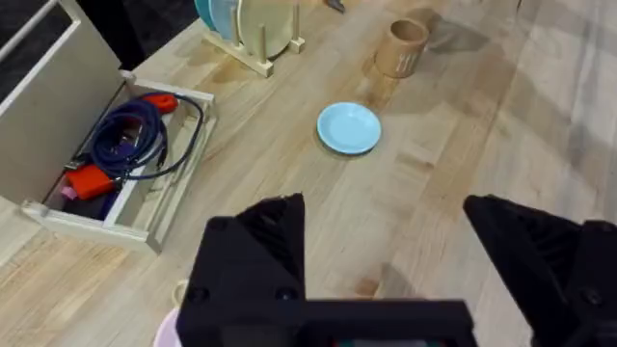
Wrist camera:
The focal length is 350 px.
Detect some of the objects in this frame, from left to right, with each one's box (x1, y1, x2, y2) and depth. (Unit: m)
white wooden box: [0, 0, 216, 253]; 0.320 m
orange plastic object: [67, 164, 114, 200]; 0.333 m
dark blue cable: [90, 93, 204, 180]; 0.357 m
orange plastic object: [143, 93, 178, 114]; 0.377 m
wooden dish rack: [203, 3, 305, 77]; 0.472 m
cream plate: [238, 0, 293, 58]; 0.459 m
light blue plate: [317, 102, 382, 154]; 0.443 m
brown cup: [375, 18, 429, 78]; 0.490 m

